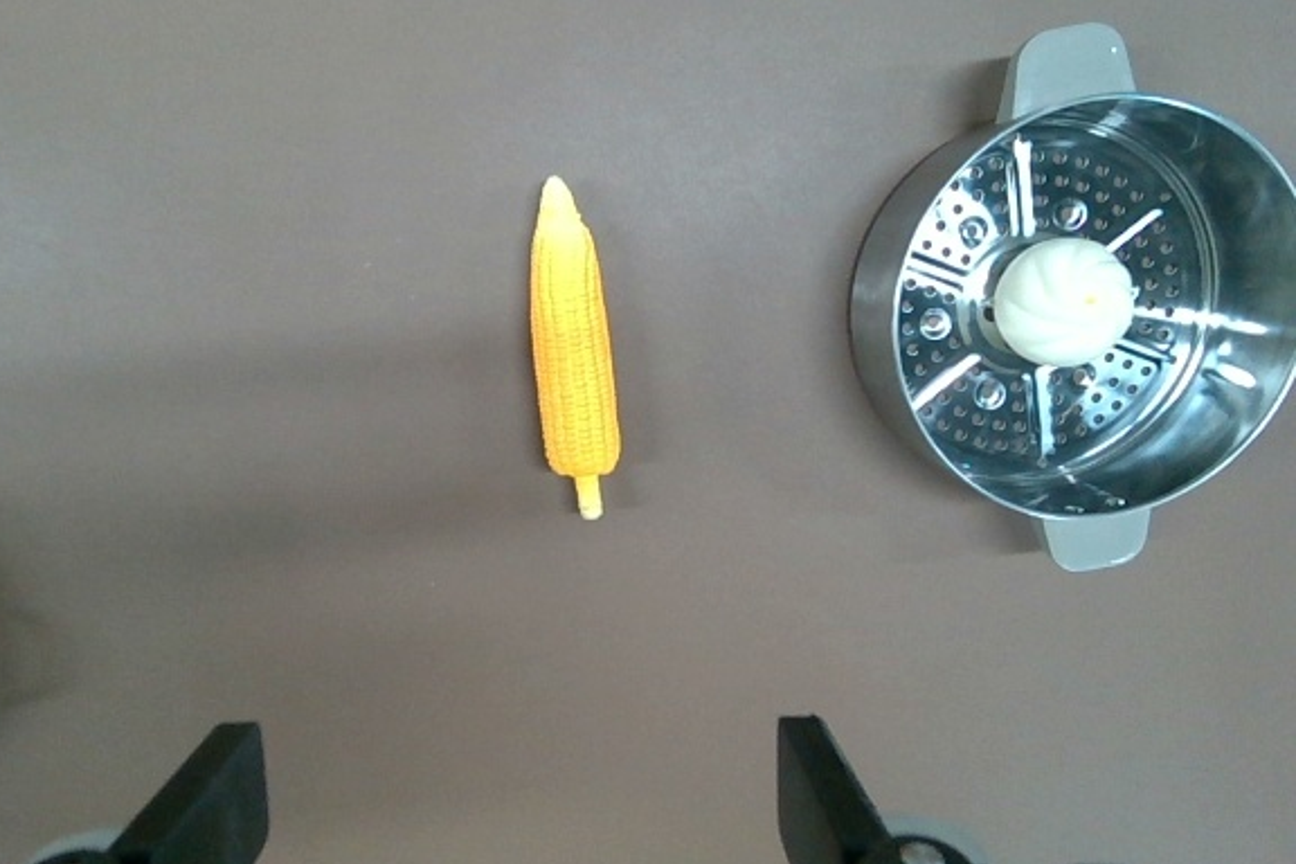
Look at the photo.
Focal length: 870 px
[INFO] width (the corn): 4.5 centimetres.
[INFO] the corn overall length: 21.4 centimetres.
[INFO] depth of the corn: 51.7 centimetres.
